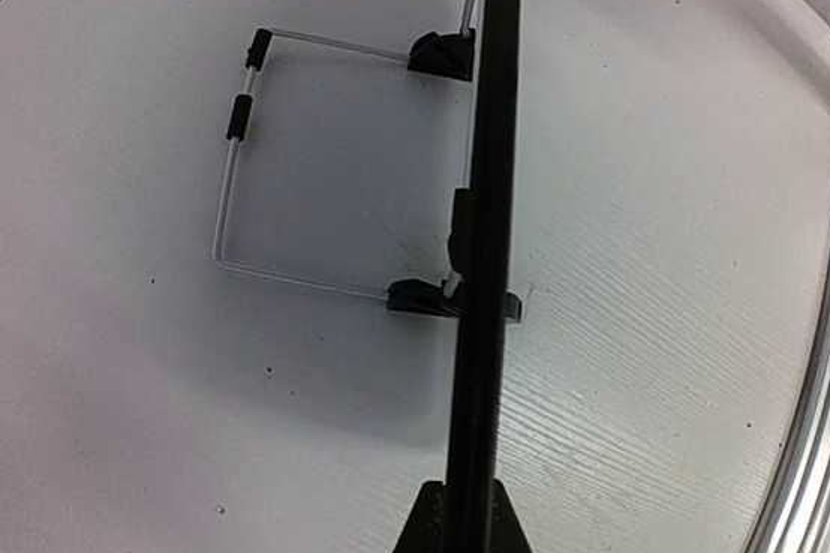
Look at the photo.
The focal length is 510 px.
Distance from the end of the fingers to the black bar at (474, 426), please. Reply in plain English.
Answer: From the fingertips, the distance to the black bar at (474, 426) comes to 41 mm.
